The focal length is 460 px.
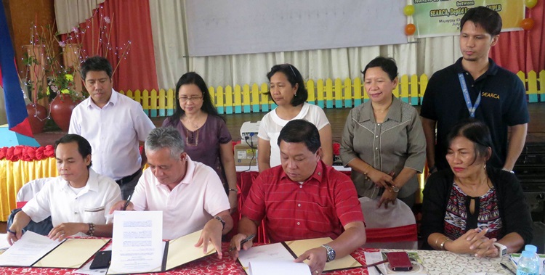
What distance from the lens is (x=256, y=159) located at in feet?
11.7

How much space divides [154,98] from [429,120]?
544 cm

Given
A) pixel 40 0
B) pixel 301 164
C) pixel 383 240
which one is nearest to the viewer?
pixel 301 164

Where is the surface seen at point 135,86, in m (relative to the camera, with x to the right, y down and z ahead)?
(-2.23, -0.83, 7.50)

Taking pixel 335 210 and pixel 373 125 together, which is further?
pixel 373 125

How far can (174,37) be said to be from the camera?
24.1 feet

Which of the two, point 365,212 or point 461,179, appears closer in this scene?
point 461,179

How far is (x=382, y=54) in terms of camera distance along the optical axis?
22.3ft

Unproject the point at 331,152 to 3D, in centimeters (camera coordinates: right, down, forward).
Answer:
(34, 9, 265)

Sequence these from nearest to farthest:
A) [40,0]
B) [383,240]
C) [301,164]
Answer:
[301,164]
[383,240]
[40,0]

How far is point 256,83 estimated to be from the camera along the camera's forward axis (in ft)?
23.7

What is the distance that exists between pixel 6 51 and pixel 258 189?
1.74 metres

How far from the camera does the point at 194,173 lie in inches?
83.5

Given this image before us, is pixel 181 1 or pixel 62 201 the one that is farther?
pixel 181 1

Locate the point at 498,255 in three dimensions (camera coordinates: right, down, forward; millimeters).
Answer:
(828, 430, 1687)

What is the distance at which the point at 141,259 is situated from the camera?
165cm

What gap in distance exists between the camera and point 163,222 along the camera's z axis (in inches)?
82.6

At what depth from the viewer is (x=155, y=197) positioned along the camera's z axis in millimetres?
2105

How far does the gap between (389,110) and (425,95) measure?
310 millimetres

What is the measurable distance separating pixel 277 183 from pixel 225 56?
5456 mm

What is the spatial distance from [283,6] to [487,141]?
5273 mm

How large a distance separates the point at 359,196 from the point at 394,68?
0.74m

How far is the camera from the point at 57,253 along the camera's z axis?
1817 mm
